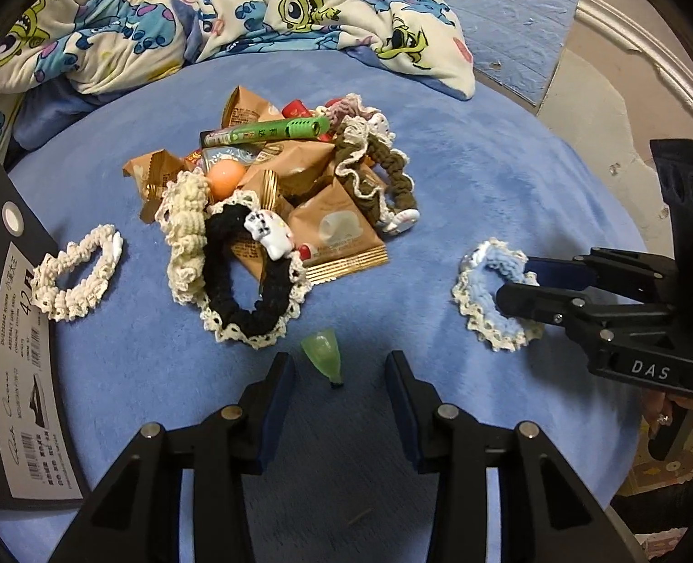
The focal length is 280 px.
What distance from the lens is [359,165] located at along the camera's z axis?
127 millimetres

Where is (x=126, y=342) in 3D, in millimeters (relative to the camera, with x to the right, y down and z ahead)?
(-120, 33, 115)

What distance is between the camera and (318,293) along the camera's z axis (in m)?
0.140

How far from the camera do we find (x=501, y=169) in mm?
212

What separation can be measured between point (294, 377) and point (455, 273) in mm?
104

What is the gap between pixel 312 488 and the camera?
0.095m

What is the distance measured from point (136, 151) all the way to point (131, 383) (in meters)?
0.235

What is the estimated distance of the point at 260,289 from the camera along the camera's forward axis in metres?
0.129

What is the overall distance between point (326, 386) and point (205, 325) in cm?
6.3

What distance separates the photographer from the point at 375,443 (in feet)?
0.352

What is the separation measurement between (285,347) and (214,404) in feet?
0.144

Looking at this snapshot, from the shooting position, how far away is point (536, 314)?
0.119m

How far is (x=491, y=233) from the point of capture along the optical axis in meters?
0.172

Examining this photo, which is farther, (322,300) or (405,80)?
(405,80)

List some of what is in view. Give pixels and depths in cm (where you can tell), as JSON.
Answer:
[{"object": "black shoebox", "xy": [15, 346]}, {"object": "cream scrunchie", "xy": [76, 273]}, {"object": "black scrunchie", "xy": [252, 287], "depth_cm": 14.0}, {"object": "small green cap", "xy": [324, 353], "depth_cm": 12.2}, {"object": "orange ball", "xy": [224, 178], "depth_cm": 13.0}, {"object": "green tube", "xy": [267, 134], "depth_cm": 13.9}]

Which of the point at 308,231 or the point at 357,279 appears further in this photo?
the point at 357,279

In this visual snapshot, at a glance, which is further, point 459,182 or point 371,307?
point 459,182

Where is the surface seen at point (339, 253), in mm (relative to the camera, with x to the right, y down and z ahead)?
(-3, -14, 139)
